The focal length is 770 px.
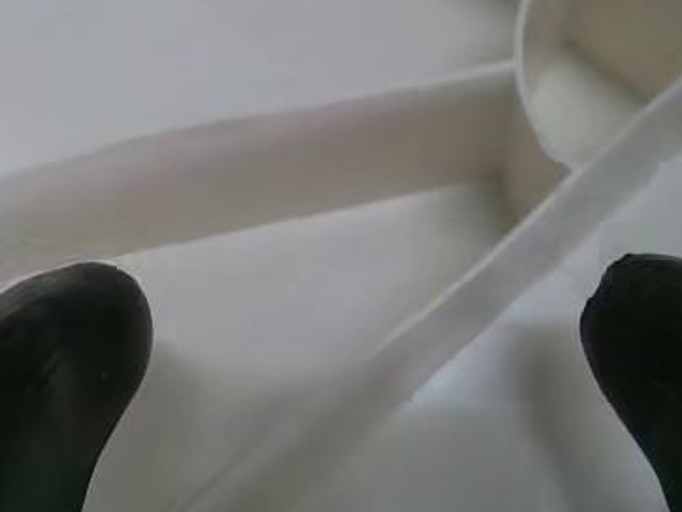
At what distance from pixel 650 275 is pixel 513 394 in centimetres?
3.6

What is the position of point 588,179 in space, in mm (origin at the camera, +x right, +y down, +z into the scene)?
(36, -11, 113)

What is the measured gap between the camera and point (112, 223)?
0.124 meters

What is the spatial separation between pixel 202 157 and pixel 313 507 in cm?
5.7

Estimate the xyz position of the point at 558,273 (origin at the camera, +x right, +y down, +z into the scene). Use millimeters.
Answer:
(34, 3, 123)

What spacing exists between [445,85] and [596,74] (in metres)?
0.034

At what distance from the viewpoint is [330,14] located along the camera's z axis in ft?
0.484

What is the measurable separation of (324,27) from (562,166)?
0.058m

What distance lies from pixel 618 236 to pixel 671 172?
14 mm

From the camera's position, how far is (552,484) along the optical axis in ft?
0.378

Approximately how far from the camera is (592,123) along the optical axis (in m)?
0.131

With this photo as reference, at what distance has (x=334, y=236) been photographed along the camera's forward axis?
0.131 metres

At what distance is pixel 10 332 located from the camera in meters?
0.074

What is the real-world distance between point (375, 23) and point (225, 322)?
0.207 feet

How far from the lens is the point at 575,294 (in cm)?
12.2

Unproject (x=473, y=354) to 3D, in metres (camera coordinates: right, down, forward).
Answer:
(0.021, 0.016, 0.122)

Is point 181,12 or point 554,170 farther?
point 181,12

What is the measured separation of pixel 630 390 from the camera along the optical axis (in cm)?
9.4

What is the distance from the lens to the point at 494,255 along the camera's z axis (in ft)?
0.378

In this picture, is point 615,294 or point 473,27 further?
point 473,27
